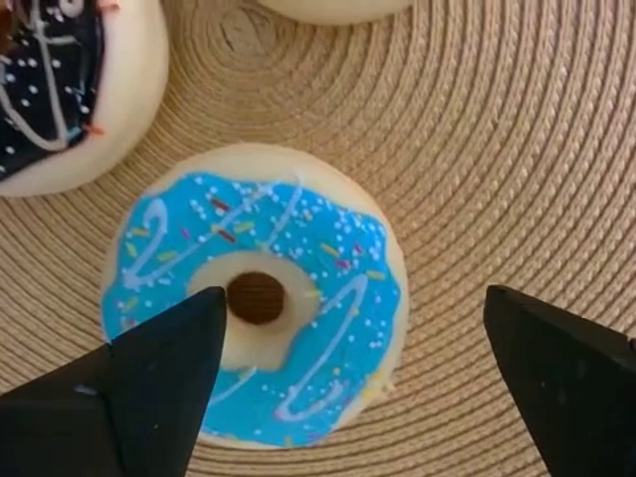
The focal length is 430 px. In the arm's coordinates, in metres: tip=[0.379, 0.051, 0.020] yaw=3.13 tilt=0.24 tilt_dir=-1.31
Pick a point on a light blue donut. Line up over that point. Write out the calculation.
Light blue donut: pixel (216, 216)
Where the gripper would land: (367, 309)
Error right in the picture ~ -0.035 m
Error up in the picture ~ 0.024 m
Picture right, in the arm's axes = (cos(yaw), sin(yaw)) = (cos(3.13), sin(3.13)) = (-1.000, 0.012)
Picture up, in the arm's axes = (-sin(yaw), cos(yaw)) = (-0.012, -1.000)
Move = error right * picture right + error up * picture up = -0.035 * (-1.000, 0.012) + 0.024 * (-0.012, -1.000) = (0.035, -0.024) m
Goal = tip + move = (0.379, 0.051) + (0.035, -0.024) = (0.414, 0.027) m
Length of the move = sqrt(0.035**2 + (-0.024)**2) = 0.042 m
Lined up already (within 0.02 m)? 0.042 >= 0.02, so no
